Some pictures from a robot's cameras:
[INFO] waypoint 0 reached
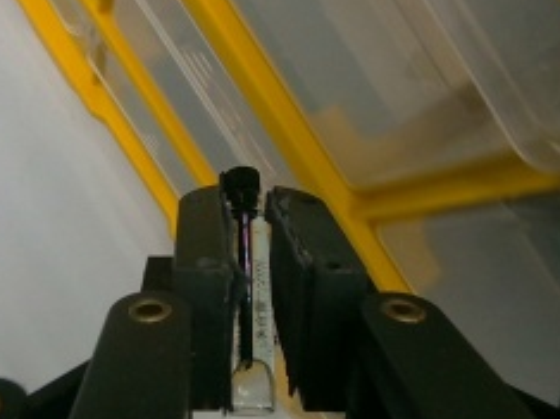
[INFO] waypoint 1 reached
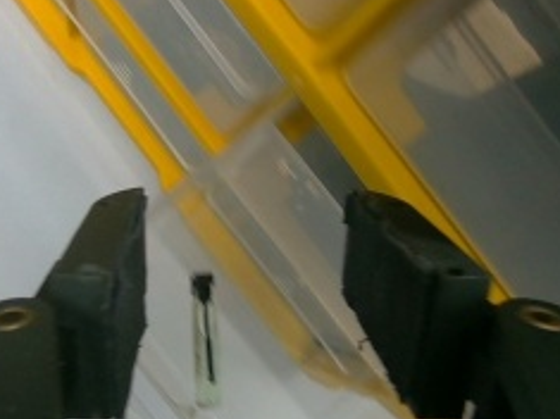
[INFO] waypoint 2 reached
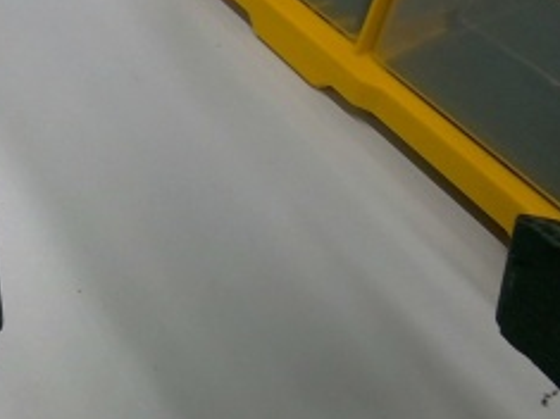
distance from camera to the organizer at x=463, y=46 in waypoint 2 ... 8 in
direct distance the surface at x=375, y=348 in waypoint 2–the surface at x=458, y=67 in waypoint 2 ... 4 in
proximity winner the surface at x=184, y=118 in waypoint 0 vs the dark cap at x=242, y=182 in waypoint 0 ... the dark cap at x=242, y=182 in waypoint 0
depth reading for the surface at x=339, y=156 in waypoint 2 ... 9 in
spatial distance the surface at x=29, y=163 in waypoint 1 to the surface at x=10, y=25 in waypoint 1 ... 4 in
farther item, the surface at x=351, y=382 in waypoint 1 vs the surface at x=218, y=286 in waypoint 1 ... the surface at x=218, y=286 in waypoint 1
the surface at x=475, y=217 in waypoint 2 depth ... 9 in
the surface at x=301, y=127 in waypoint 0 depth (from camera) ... 6 in
